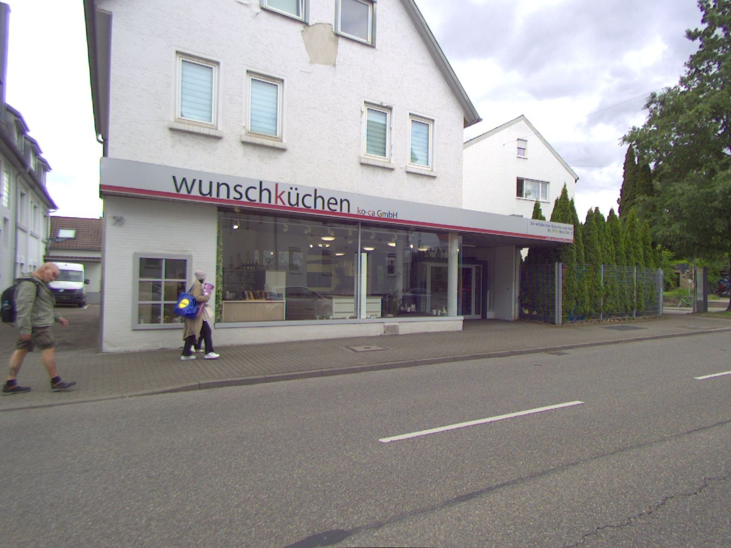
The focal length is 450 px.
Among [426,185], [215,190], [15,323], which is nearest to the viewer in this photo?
[15,323]

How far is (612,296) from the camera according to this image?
56.8 feet

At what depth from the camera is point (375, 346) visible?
9978mm

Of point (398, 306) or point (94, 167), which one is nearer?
point (94, 167)

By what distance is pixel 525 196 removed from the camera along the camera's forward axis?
105ft

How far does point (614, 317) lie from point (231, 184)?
1527 centimetres

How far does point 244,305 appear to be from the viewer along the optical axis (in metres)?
10.9

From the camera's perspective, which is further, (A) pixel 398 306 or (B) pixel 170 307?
(A) pixel 398 306

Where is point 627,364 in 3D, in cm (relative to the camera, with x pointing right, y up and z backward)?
(500, -165, -830)

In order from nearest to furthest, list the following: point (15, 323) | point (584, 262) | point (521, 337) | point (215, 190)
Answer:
point (15, 323) < point (215, 190) < point (521, 337) < point (584, 262)

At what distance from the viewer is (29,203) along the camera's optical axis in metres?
26.7

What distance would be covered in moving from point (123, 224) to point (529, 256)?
44.1 ft

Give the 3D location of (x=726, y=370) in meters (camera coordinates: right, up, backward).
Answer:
(6.32, -1.62, -7.52)

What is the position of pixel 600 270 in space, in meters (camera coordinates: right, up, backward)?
(9.09, 0.12, -16.91)

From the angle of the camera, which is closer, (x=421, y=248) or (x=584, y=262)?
(x=584, y=262)

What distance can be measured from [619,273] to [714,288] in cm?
4272

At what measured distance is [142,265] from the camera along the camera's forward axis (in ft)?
33.4

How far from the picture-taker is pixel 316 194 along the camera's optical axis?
10.7 m

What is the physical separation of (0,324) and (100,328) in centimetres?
281

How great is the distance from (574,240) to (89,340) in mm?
15317

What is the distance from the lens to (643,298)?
61.8ft

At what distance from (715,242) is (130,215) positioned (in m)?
26.4

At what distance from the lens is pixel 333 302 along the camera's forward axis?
13.1 meters
